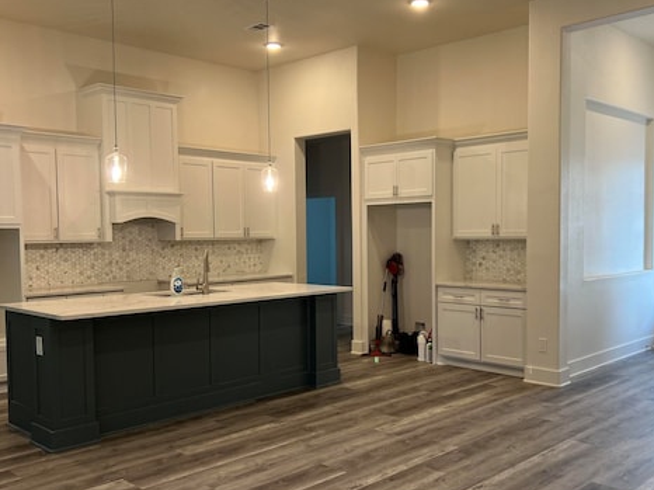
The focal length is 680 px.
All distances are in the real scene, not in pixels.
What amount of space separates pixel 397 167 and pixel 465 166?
73 centimetres

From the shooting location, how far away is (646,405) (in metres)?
5.39

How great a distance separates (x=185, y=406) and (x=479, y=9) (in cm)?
450

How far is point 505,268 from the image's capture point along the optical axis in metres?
7.15

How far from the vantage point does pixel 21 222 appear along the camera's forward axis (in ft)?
20.3

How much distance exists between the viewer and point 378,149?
7.54 m

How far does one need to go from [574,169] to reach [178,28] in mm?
4150

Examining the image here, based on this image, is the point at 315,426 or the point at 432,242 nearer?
the point at 315,426

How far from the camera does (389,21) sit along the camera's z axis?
6.86 m

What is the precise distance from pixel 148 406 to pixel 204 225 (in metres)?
3.26

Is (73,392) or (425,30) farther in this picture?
(425,30)

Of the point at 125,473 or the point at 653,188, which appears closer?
the point at 125,473

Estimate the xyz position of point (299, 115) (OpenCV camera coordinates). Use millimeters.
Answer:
(-335, -1576, 8321)

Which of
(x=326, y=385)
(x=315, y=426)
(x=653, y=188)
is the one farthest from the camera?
(x=653, y=188)

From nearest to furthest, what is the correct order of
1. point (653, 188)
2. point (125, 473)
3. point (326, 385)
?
point (125, 473)
point (326, 385)
point (653, 188)

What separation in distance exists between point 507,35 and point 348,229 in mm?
3705

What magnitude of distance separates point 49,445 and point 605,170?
5.71m

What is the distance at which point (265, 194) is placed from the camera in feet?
28.1

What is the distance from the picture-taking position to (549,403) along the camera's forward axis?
5482 mm

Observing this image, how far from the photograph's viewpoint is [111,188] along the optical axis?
6870 millimetres

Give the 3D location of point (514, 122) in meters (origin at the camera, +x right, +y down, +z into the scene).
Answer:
(1.96, -1.27, 7.11)

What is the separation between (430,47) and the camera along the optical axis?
781cm

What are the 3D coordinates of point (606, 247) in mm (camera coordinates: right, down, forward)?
(2878, 30, 6972)
